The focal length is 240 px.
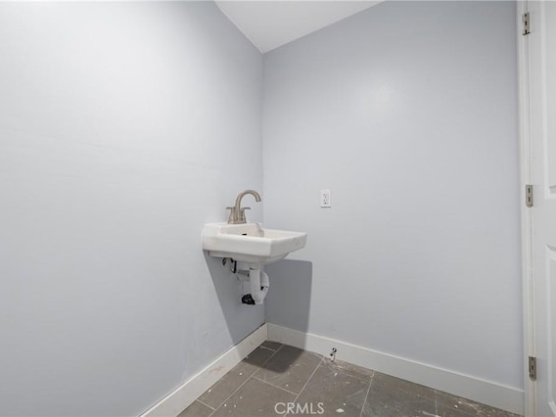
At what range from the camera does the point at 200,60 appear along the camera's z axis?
131cm

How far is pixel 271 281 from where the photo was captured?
180 cm

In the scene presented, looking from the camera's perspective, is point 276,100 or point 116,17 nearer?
point 116,17

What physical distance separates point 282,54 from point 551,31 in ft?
4.54

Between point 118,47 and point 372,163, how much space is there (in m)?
1.37

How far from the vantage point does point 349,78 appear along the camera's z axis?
1545mm

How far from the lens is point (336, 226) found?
1.58 meters

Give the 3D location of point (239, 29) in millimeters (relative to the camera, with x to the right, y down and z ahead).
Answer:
(-267, -1206, 1620)

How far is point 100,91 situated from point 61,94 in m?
0.13

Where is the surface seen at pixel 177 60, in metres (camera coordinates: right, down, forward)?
(-0.51, -0.74, 1.18)

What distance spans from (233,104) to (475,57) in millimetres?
1314

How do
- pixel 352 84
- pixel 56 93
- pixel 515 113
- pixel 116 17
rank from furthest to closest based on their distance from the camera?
pixel 352 84
pixel 515 113
pixel 116 17
pixel 56 93

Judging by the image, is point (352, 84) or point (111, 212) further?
point (352, 84)

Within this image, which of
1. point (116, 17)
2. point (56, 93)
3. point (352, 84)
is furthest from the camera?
point (352, 84)

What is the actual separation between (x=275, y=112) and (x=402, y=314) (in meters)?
1.55

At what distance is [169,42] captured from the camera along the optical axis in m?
1.14

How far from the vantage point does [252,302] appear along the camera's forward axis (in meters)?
1.55

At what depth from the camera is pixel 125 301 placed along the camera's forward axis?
0.95m

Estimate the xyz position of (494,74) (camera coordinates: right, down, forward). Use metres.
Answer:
(1.04, -0.64, 1.21)

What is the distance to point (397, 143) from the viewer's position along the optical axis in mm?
1413

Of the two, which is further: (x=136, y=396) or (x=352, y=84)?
(x=352, y=84)

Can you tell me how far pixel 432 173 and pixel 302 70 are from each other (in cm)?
108

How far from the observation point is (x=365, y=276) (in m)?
1.50
